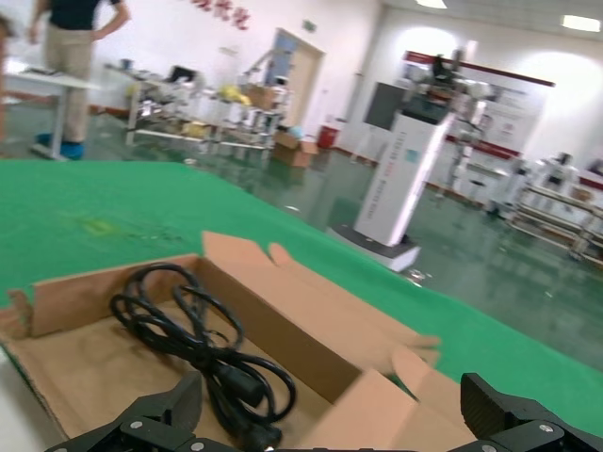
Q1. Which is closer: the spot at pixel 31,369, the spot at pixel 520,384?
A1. The spot at pixel 31,369.

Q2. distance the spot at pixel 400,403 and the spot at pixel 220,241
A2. 12.0 inches.

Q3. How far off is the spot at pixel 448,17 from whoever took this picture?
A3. 224.2 inches.

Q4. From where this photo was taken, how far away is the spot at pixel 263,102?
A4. 196.9 inches.

